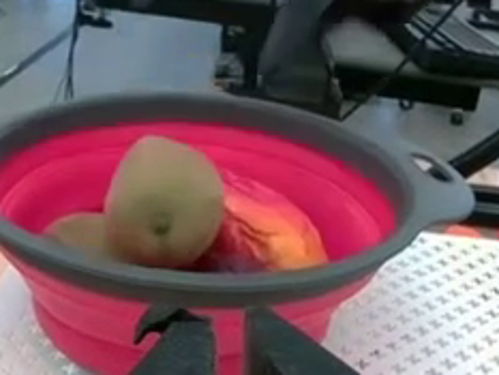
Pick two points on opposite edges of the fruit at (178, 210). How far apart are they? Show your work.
Actual span ≈ 4.7 cm
Endpoints: (110, 187), (219, 224)
Apparent span = √((219 - 110)² + (224 - 187)²) = 115 px
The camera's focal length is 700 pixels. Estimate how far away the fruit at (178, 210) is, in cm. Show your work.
Depth = focal length · actual span / apparent span = 700 · 4.7 / 115 = 28.6 cm
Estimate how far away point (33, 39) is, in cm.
466.2
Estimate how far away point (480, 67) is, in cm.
102.7
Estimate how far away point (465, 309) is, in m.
0.352
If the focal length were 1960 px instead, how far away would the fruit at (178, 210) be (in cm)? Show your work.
Depth = focal length · actual span / apparent span = 1960 · 4.7 / 115 = 80.1 cm
